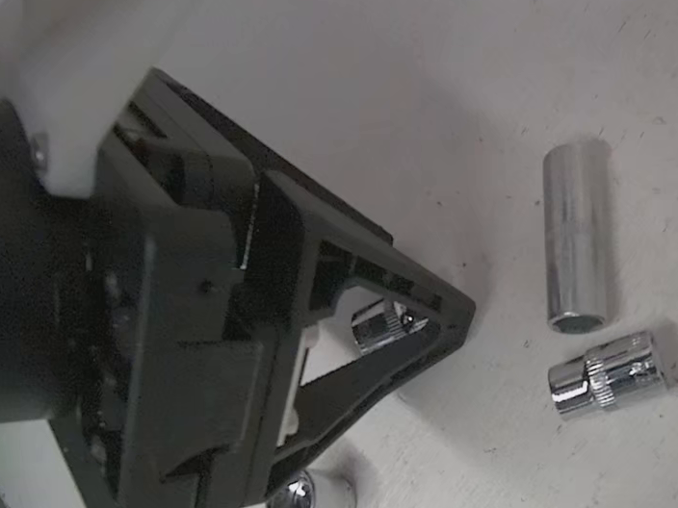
Guess how far the spot at pixel [21, 117] is from the lens.
A) 5.2 in
B) 2.4 in
Answer: A)
Is the spot at pixel [575, 280] in excess of 4 in from the lens?
A) No
B) Yes
Answer: B)
What's the distance to the spot at pixel [647, 270] from the camera position?
A) 6.6 in
B) 4.3 in
Answer: A)
At what distance from the camera does the spot at pixel [550, 238] appear?
A) 7.2 in
B) 13.5 in
Answer: A)
What depth would a depth sensor at the camera report for the spot at pixel [434, 67]?
A) 15.7 in
B) 9.2 in
C) 26.7 in
Answer: B)
What's the range from the camera to the spot at pixel [606, 413]?
A) 6.3 in
B) 3.8 in
C) 2.3 in
Answer: A)
